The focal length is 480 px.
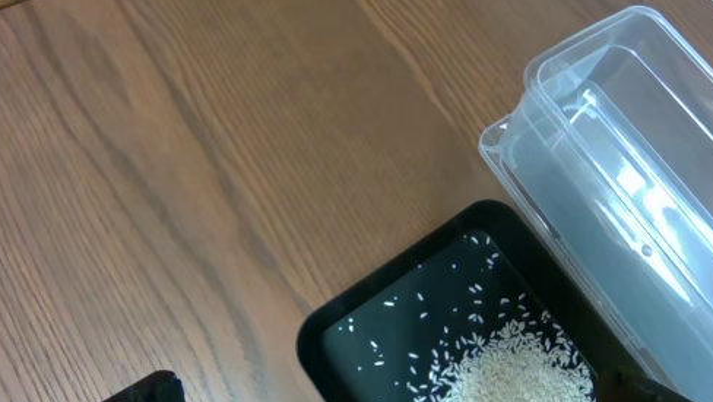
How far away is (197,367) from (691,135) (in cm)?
40.9

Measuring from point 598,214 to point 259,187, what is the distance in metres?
0.252

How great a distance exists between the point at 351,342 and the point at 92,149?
0.815 ft

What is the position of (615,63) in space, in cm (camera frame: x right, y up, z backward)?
(21.2, 11.2, -37.8)

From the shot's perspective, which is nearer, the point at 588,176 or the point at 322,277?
the point at 588,176

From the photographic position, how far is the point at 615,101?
0.406 meters

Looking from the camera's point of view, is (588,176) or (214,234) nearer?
(588,176)

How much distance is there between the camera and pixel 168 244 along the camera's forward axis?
1.168ft

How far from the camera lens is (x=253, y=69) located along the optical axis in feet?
1.376

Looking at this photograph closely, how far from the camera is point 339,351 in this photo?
1.097 feet

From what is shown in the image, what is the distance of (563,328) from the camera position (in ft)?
1.148

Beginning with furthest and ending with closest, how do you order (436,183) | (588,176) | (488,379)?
(436,183) → (488,379) → (588,176)

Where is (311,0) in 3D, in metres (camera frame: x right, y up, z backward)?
(-0.041, 0.185, -0.453)

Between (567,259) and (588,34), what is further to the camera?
(567,259)

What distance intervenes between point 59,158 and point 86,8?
145 millimetres

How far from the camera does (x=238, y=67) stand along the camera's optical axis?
0.419m

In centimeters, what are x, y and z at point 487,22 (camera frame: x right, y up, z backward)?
(12.7, 17.2, -45.9)

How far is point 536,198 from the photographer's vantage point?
15.08 inches

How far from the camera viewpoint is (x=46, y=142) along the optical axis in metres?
0.381

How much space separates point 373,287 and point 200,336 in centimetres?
12.6

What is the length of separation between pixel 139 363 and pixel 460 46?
1.225 ft

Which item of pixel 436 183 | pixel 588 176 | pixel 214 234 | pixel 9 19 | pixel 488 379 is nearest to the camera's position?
pixel 588 176

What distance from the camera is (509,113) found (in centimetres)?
42.2
